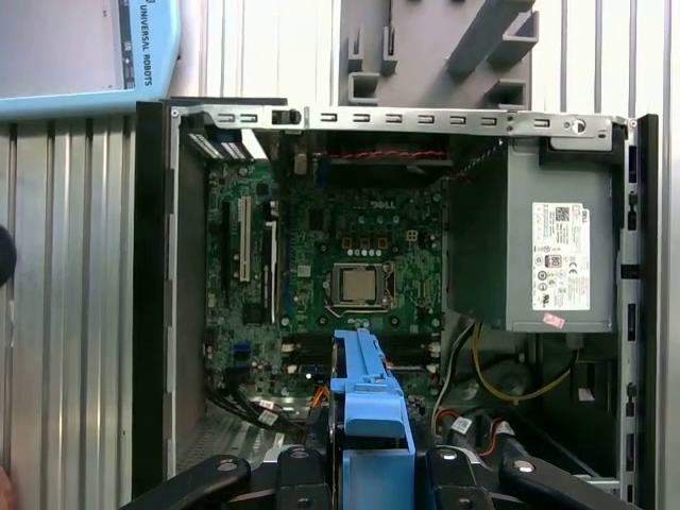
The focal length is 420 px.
[request] Depth reading at the surface at <528, 313>?
(A) 30.1 cm
(B) 61.5 cm
(C) 14.7 cm
[reply] (A)
[request] What's the camera depth reading for the surface at <440, 77>?
(A) 139.4 cm
(B) 79.2 cm
(C) 45.0 cm
[reply] (C)
[request] What's the camera's distance to the surface at <434, 271>?
(A) 44.2 cm
(B) 9.4 cm
(C) 20.4 cm
(D) 95.9 cm
[reply] (A)
[request] How far is the surface at <7, 239> from me, looking through this camera?
(A) 43.9 cm
(B) 74.3 cm
[reply] (A)
[request] From where this photo was taken, how far away is the surface at <215, 392>?
(A) 39.5 cm
(B) 58.2 cm
(C) 126.3 cm
(D) 85.8 cm
[reply] (A)
[request] What distance separates the surface at <351, 192> from the camera?
(A) 29.3 cm
(B) 97.2 cm
(C) 43.7 cm
(D) 65.2 cm
[reply] (C)
[request] is the surface at <322, 291> closer than 30 cm to the camera
(A) No
(B) Yes
[reply] (A)
